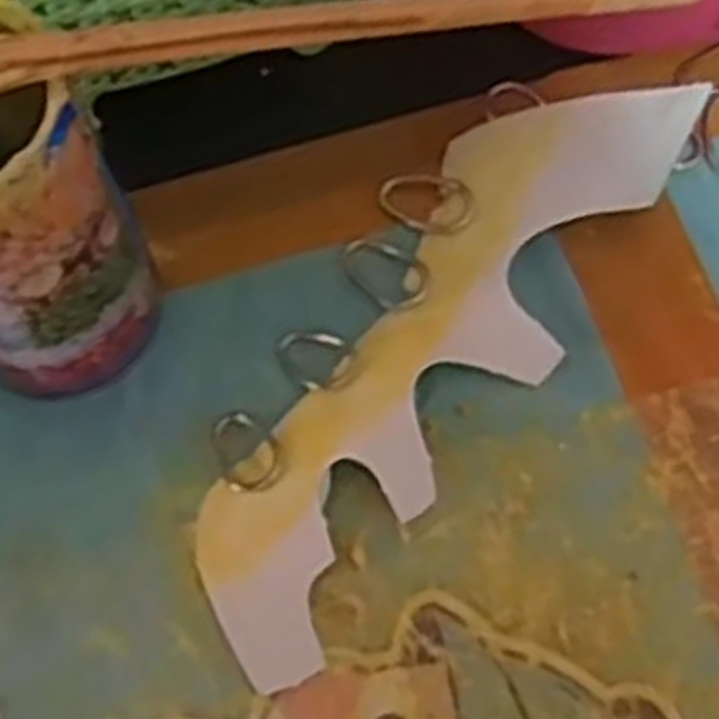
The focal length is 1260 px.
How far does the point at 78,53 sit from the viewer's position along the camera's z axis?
299 mm

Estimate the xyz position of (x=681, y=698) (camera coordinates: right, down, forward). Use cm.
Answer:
(9.2, 9.6, 35.6)

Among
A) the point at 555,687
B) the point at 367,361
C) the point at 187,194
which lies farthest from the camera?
the point at 187,194

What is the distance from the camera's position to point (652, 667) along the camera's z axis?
0.360 metres

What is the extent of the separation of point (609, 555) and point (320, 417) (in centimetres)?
9.7

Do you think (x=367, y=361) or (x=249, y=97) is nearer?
(x=367, y=361)

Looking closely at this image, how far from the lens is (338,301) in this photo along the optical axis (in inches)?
16.23

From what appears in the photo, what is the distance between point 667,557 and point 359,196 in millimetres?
158

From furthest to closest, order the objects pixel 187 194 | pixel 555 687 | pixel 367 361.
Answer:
pixel 187 194, pixel 367 361, pixel 555 687

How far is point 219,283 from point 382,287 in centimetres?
5.4

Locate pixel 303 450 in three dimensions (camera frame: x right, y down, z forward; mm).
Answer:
(-17, 28, 386)

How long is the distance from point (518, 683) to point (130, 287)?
0.163 m

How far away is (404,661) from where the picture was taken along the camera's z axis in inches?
14.37

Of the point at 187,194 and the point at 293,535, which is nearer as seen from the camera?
the point at 293,535

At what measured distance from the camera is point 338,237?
423 millimetres

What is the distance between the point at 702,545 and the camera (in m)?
0.372

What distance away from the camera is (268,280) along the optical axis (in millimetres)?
419

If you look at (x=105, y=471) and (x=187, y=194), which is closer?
(x=105, y=471)

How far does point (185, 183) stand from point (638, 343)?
169 mm

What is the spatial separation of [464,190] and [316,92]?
73mm

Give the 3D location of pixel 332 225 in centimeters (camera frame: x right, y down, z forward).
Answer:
(-0.9, -4.5, 42.6)

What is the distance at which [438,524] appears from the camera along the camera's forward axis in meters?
0.379

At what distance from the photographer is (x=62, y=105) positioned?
0.311m
